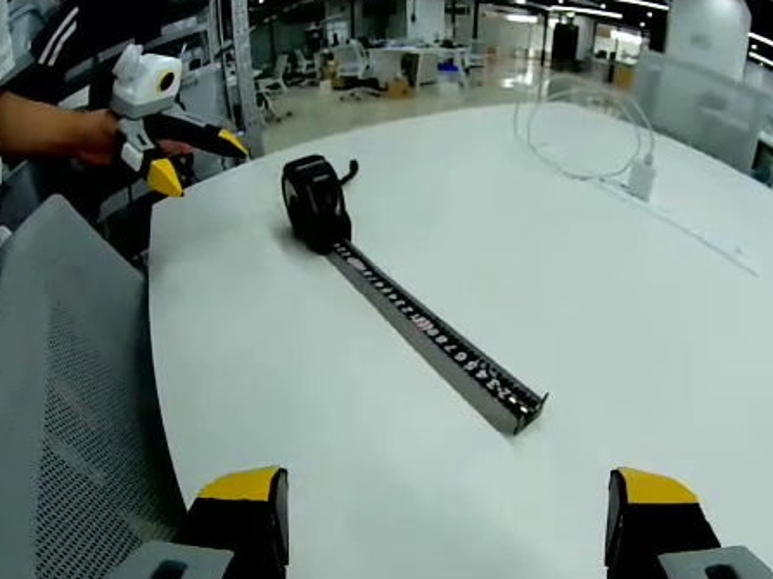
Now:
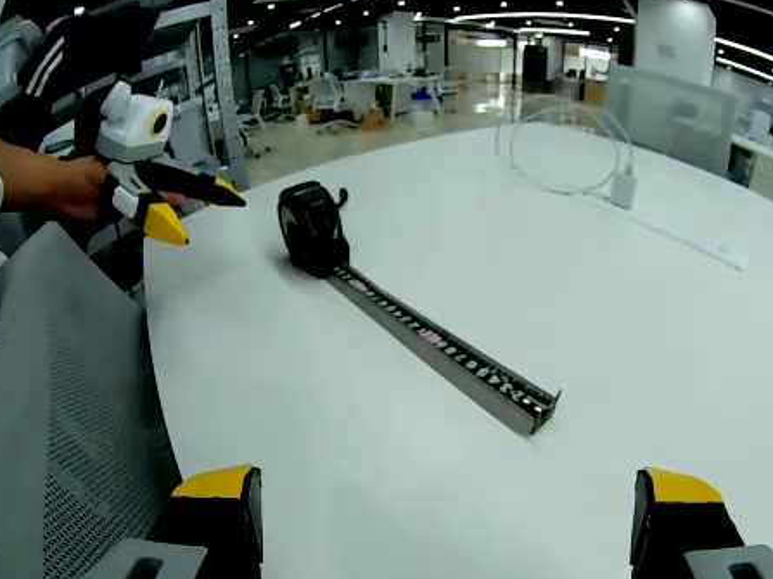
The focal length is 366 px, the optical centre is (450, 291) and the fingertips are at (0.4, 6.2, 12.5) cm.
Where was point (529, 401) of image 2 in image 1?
[515, 400]
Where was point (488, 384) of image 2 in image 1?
[475, 379]
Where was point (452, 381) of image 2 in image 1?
[440, 372]
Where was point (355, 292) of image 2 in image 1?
[353, 271]
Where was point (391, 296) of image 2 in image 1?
[388, 277]
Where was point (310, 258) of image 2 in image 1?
[311, 233]
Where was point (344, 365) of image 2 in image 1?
[335, 347]
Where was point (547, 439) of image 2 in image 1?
[531, 441]
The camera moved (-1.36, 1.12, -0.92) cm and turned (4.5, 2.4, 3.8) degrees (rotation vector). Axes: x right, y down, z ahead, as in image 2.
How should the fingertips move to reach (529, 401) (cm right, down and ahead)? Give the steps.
In image 1: (515, 400)
Lens distortion: small
Corrected for the turn = (515, 400) rotated by (-4.5, -2.4, -3.8) degrees = (509, 427)
Disparity in y = 427 - 401 = 26 px
Pixels from centre = 427 - 291 = 136 px
Depth = (focal length · move down - pixels from centre · move ahead) / disparity = (366 · 1.12 - 136 · (-0.92)) / 26 = (409.92 - (-125.12)) / 26 = 535.04 / 26 = 20.6 cm
Right of the camera ≈ 4.7 cm
Down from the camera ≈ 6.5 cm
Offset = (right, down, depth) - fingertips = (4.7, 6.5, 20.6) - (0.4, 6.2, 12.5) = (4.3, 0.3, 8.1) cm
Is that point where the fingertips would close? no
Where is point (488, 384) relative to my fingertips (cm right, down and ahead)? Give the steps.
In image 1: (475, 379)
Lens distortion: small
Corrected for the turn = (475, 379) rotated by (-4.5, -2.4, -3.8) degrees = (467, 408)
Disparity in y = 408 - 384 = 24 px
Pixels from centre = 408 - 291 = 117 px
Depth = (focal length · move down - pixels from centre · move ahead) / disparity = (366 · 1.12 - 117 · (-0.92)) / 24 = (409.92 - (-107.64)) / 24 = 517.56 / 24 = 21.6 cm
Right of the camera = (x - centre x) · depth / focal length = (488 - 450) · 21.6 / 366 = 2.2 cm
Down from the camera = (y - centre y) · depth / focal length = (384 - 291) · 21.6 / 366 = 5.5 cm
Offset = (right, down, depth) - fingertips = (2.2, 5.5, 21.6) - (0.4, 6.2, 12.5) = (1.8, -0.7, 9.1) cm
Is that point where the fingertips would close? no
